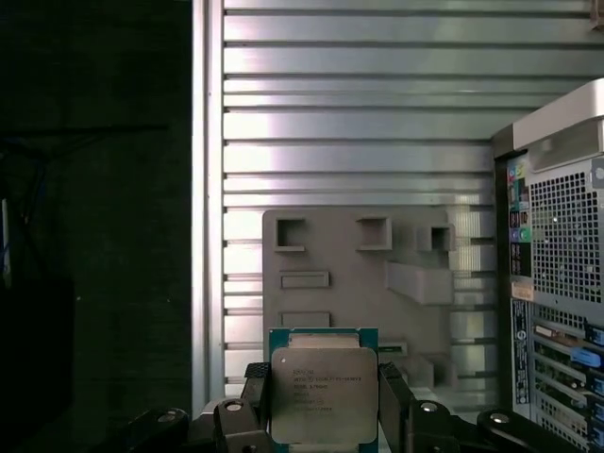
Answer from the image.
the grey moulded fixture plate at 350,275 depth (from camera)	43.5 centimetres
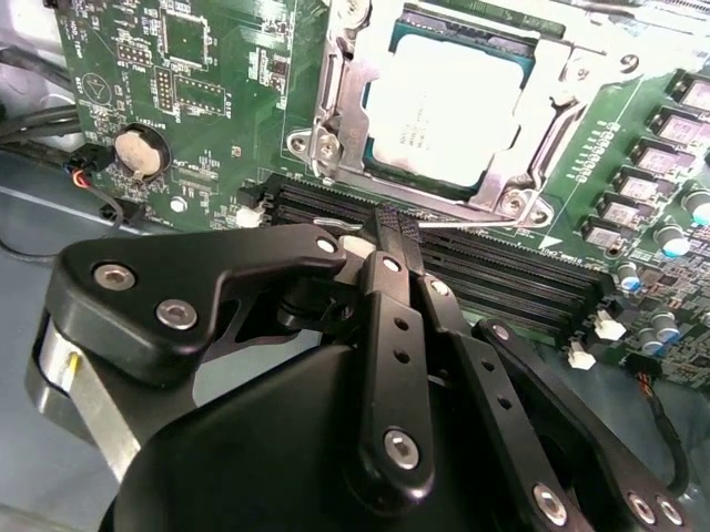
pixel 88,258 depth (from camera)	7.2 centimetres
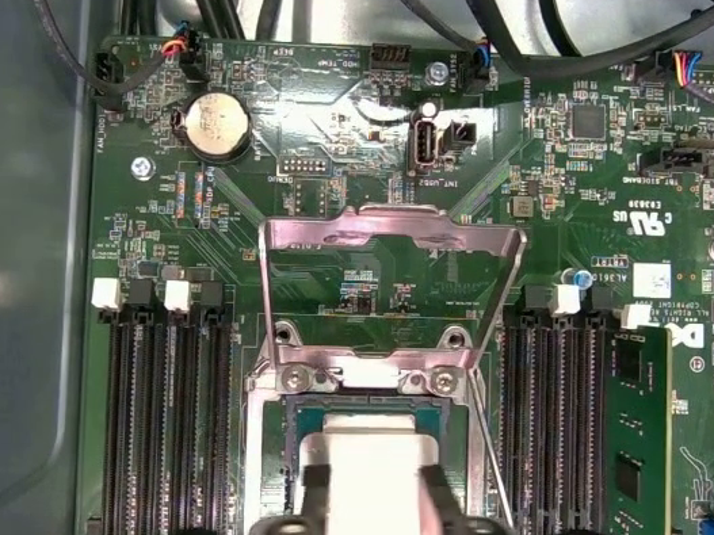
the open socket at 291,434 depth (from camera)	16.5 centimetres
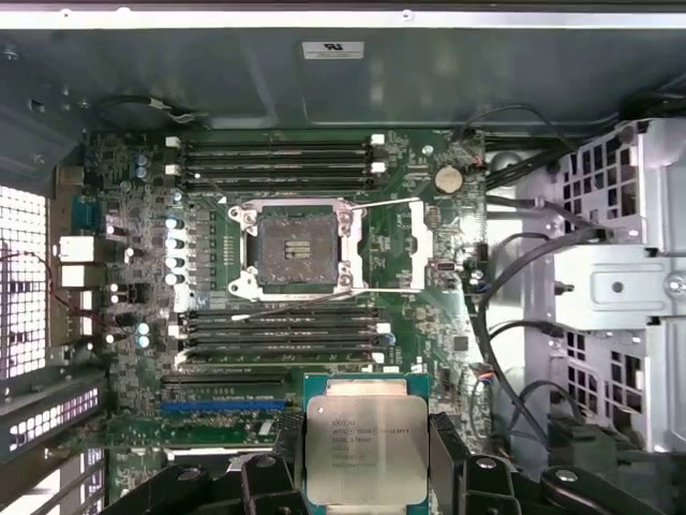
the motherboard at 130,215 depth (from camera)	31.6 centimetres
